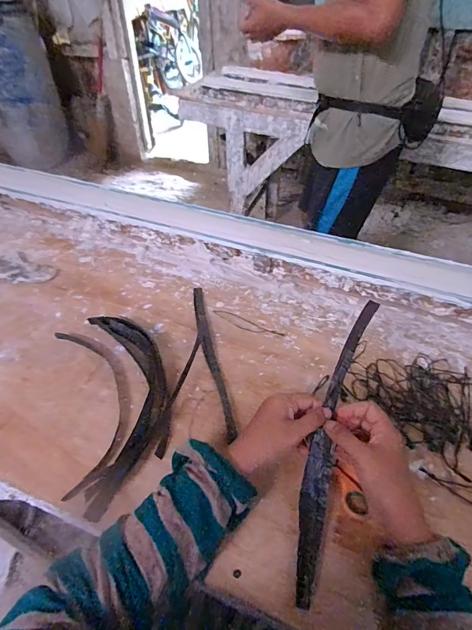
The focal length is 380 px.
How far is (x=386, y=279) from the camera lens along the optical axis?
634 millimetres

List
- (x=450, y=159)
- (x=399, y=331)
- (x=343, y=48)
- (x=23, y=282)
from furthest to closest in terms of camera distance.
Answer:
(x=450, y=159), (x=343, y=48), (x=23, y=282), (x=399, y=331)

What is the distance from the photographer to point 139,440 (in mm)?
476

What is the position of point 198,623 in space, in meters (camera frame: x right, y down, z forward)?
(-0.036, 0.294, 0.363)

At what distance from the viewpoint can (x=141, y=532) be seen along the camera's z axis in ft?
1.193

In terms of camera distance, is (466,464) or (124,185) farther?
(124,185)

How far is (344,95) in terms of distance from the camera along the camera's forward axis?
0.978m

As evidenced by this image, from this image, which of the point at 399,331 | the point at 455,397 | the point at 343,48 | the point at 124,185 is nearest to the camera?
the point at 455,397

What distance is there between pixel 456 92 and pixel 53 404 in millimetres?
1780

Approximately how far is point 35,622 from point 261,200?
2.241 metres

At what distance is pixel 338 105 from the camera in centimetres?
100.3

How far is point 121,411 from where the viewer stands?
51.3 centimetres

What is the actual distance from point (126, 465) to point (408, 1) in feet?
3.498

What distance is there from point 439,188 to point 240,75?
55.96 inches

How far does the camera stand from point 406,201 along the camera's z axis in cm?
236.4

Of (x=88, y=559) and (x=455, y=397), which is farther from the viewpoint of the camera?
(x=455, y=397)

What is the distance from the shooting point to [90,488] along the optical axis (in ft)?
1.445

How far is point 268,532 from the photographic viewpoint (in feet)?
1.391

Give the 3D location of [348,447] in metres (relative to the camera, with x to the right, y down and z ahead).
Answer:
(0.118, 0.140, 0.402)

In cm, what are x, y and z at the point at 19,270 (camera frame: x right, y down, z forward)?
(-40.8, -8.4, 71.8)

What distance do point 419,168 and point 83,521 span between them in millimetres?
2454

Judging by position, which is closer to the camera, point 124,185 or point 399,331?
point 399,331

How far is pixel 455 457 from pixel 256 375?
0.903 ft
